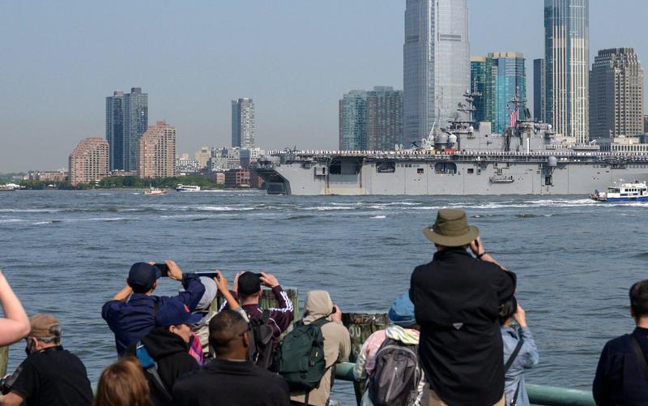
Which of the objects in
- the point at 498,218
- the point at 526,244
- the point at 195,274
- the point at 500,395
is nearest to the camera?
the point at 500,395

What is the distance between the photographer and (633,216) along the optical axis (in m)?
67.4

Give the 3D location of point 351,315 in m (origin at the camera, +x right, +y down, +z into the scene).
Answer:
(0.18, 0.71, 6.79)

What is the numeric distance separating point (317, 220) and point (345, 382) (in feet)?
163

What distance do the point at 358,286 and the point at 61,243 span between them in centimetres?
2299

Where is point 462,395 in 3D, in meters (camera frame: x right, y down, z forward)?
(0.61, 0.85, 4.70)

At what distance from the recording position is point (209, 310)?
26.4 ft

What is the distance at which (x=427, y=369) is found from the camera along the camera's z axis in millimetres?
4799

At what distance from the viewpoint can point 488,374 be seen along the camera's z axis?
4715 millimetres

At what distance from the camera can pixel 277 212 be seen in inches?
2999

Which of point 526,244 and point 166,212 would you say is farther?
point 166,212

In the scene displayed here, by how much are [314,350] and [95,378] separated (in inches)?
395

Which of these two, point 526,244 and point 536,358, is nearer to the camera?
point 536,358

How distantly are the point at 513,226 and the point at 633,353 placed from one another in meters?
52.8

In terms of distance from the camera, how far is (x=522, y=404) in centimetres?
531

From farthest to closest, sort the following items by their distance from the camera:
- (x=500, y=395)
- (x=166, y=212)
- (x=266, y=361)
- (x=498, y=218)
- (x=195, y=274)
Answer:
(x=166, y=212) → (x=498, y=218) → (x=195, y=274) → (x=266, y=361) → (x=500, y=395)

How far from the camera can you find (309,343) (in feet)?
18.6

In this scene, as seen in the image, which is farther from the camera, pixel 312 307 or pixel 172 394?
pixel 312 307

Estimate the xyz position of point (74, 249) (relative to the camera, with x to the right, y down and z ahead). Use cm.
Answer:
(-1013, 188, 4464)

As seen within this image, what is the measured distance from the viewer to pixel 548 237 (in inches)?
1922

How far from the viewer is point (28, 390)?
520 cm

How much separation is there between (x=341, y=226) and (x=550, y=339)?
1550 inches

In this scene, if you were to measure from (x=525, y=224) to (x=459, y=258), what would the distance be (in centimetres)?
5446
